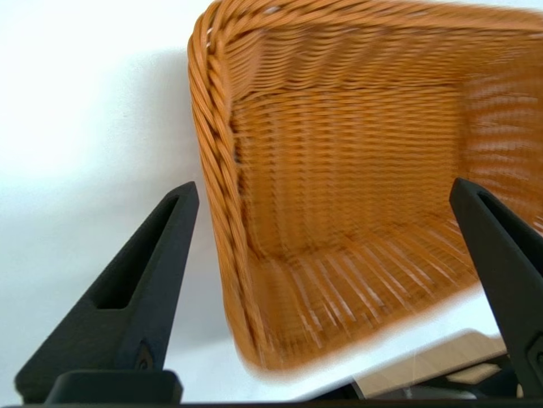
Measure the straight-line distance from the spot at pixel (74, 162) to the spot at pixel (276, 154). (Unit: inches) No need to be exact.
Straight line: 5 in.
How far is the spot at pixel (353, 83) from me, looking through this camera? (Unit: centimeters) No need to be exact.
28 cm, roughly.
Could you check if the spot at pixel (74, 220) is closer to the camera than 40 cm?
yes
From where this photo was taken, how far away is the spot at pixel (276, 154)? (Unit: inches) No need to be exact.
11 in, roughly.
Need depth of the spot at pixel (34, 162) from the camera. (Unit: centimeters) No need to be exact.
Around 23 cm.
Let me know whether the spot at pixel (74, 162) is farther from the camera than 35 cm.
no
